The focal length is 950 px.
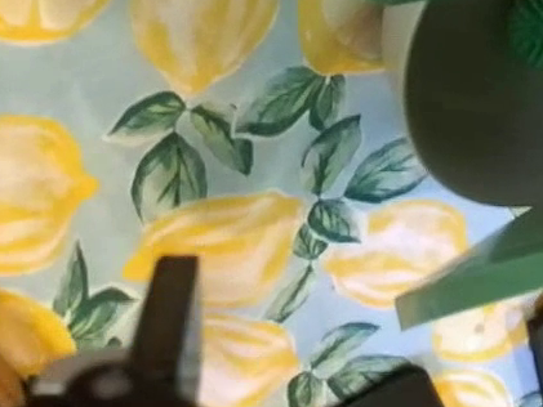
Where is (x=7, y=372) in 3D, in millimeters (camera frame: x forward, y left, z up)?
(416, 115, -74)

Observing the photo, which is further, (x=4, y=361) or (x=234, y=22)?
(x=4, y=361)

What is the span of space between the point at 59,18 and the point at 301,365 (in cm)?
22.5

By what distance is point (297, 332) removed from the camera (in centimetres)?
47.4

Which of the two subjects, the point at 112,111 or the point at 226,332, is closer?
the point at 112,111

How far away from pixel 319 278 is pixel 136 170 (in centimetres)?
11.6

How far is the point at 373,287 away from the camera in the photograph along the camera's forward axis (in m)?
0.476

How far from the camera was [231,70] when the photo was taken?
0.385 m

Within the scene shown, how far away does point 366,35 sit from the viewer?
0.397m

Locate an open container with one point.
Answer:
[471,108]

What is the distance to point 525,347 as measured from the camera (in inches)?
21.31

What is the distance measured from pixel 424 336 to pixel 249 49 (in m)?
0.207

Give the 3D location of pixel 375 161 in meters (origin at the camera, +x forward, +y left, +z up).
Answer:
(0.433, -0.048, 0.019)

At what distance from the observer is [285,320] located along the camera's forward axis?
0.467m

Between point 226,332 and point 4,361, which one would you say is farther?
point 226,332

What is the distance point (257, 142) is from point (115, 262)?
8.1 cm

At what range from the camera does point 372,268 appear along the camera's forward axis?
1.535 ft

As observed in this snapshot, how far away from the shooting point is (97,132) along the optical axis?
37.8cm
